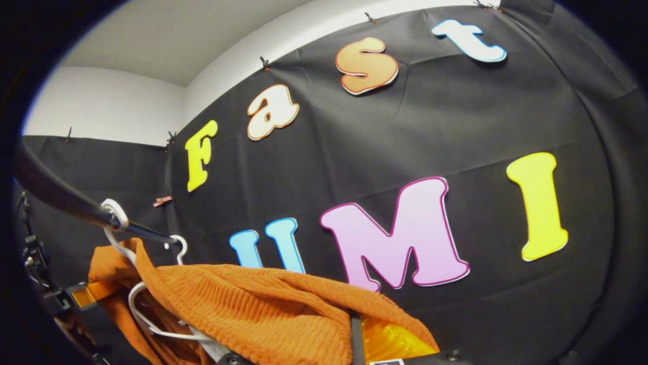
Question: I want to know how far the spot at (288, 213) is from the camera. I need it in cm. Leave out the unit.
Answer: 63.6

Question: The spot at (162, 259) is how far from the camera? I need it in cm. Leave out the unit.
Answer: 81.4

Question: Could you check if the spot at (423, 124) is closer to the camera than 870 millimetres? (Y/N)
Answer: Y.

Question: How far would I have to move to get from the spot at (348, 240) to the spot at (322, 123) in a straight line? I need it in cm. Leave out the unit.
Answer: 37.7

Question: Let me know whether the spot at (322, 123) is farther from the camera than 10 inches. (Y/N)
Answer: Y.

